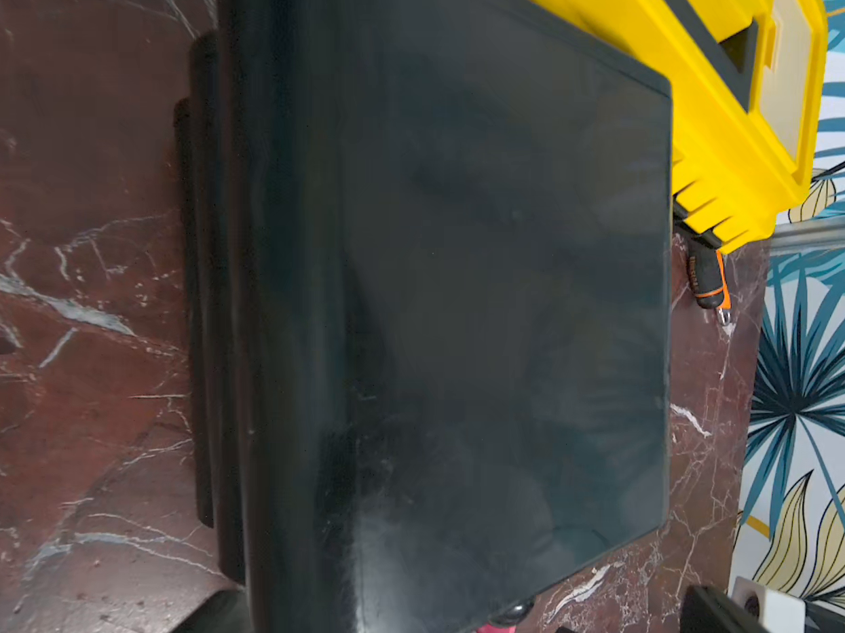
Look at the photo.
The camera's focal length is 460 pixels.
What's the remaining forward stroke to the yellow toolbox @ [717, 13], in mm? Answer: 240
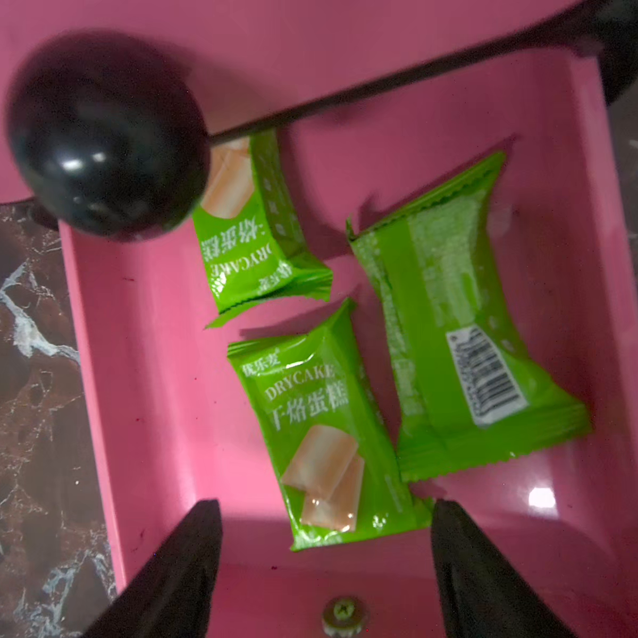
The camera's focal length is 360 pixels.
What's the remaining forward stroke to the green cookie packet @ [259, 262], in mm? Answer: 53
